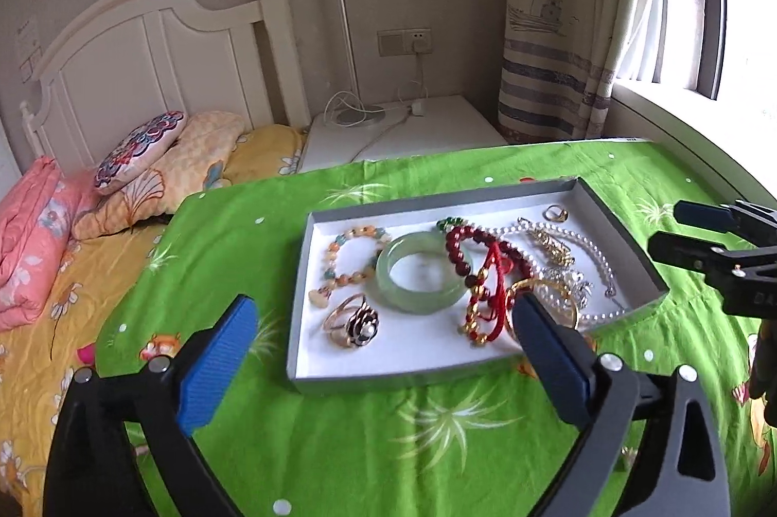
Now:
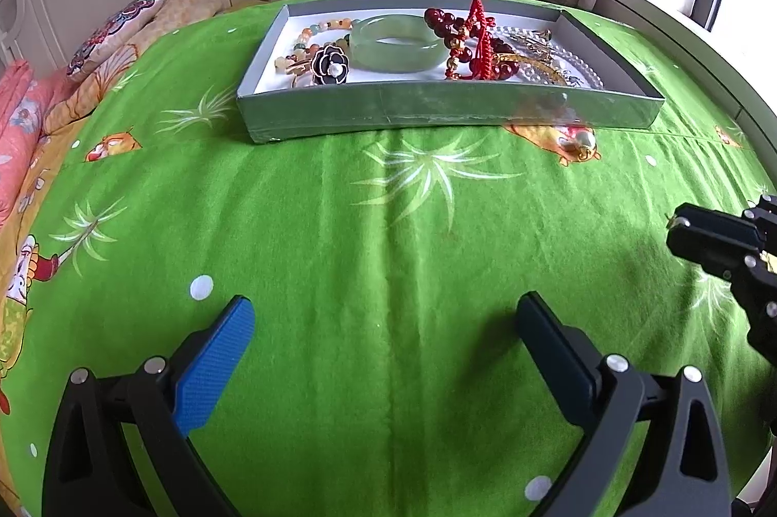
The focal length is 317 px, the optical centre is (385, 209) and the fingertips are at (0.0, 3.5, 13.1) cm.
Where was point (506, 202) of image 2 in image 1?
[507, 445]
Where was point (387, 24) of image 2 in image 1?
[409, 243]
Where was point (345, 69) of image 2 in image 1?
[375, 326]
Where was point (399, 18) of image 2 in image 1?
[421, 236]
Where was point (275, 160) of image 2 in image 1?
[325, 412]
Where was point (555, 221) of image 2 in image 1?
[545, 452]
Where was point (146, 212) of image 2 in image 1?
[221, 439]
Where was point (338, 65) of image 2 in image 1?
[370, 325]
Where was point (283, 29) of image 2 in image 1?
[311, 243]
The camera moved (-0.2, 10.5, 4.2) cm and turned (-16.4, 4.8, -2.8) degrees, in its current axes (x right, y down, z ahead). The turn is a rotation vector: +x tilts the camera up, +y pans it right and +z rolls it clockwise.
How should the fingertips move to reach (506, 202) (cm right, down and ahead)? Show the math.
Match in image 1: (507, 445)
Lens distortion: too large to triangulate
Depth ~ 14.4 cm
Right of the camera ~ 5.8 cm
Down from the camera ~ -0.4 cm
Offset = (right, down, depth) - fingertips = (5.8, -0.4, 14.4) - (0.0, 3.5, 13.1) = (5.8, -3.9, 1.3) cm
If I closed now, would that point be between the fingertips? no
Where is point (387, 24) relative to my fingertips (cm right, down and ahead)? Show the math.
Match in image 1: (409, 243)
Lens distortion: too large to triangulate
Depth ~ 23.1 cm
Right of the camera ~ 0.2 cm
Down from the camera ~ -15.3 cm
Offset = (right, down, depth) - fingertips = (0.2, -15.3, 23.1) - (0.0, 3.5, 13.1) = (0.2, -18.8, 10.0) cm
If I closed now, would that point be between the fingertips? no
